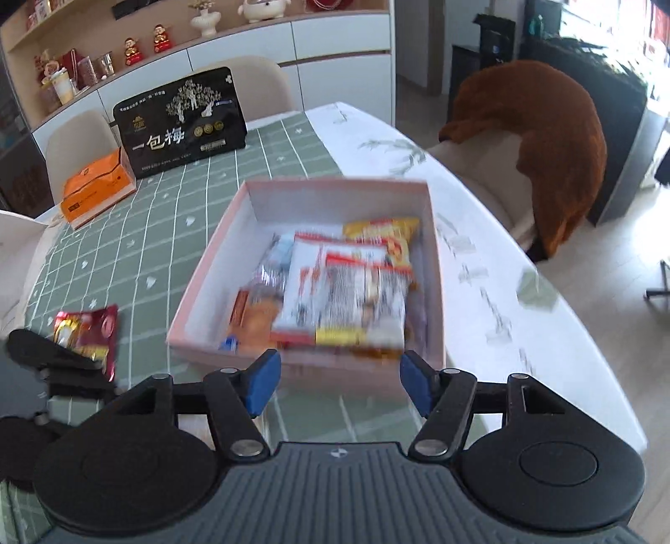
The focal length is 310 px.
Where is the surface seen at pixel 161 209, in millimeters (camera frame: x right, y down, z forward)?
(-276, -116, 426)

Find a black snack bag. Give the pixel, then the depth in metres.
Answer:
(180, 126), 0.465 metres

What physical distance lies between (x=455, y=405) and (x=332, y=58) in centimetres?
141.2

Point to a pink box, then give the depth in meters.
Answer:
(201, 289), 0.253 meters

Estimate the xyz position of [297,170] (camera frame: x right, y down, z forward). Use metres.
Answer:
(-0.060, -0.168, 0.448)

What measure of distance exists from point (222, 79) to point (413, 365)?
546mm

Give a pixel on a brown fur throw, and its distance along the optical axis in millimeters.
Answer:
[545, 147], 598 millimeters

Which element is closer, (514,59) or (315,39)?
(315,39)

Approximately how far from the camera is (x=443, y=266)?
1.025ft

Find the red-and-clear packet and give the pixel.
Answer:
(360,301)

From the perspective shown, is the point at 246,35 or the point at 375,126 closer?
the point at 375,126

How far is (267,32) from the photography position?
0.925 m

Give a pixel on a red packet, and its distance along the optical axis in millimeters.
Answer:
[90,331], 275 millimeters

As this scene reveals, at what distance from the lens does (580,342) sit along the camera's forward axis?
229mm

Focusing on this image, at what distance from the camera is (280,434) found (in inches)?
8.78

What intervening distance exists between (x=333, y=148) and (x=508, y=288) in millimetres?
352

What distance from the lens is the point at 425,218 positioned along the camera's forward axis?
29.5 cm

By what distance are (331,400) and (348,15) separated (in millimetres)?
1389

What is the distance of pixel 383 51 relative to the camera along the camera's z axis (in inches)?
43.33

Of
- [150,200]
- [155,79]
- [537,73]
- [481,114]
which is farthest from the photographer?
[155,79]

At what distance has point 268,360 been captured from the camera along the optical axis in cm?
11.0

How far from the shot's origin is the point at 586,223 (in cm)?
145.7

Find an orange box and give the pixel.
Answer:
(96, 184)
